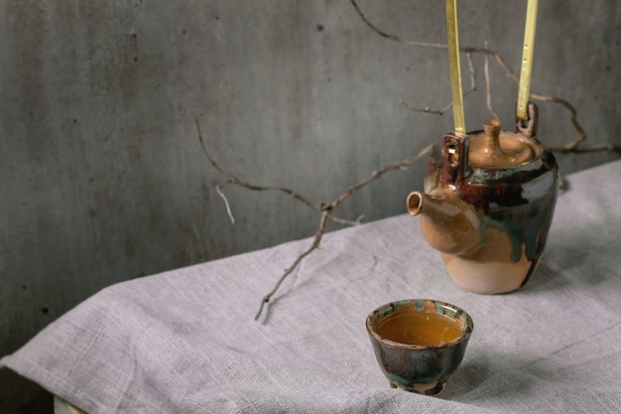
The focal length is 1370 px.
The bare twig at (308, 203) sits 128.9 centimeters from the camera.
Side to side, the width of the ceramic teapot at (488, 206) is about 16.6 centimeters.
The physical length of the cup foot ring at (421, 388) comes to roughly 4.2 centimeters.
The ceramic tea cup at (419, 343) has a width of 7.5 centimeters.
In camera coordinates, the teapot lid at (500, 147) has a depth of 117.0 centimeters.
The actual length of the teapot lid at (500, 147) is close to 5.8 centimeters.
